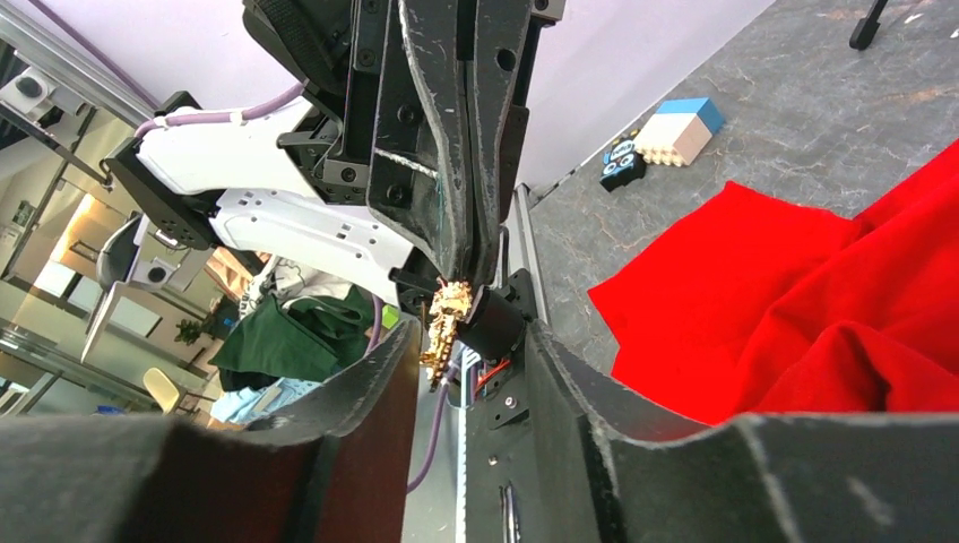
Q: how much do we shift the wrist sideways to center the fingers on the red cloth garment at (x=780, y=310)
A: Right by 17.9 centimeters
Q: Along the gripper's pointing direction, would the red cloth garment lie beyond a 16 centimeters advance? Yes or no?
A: No
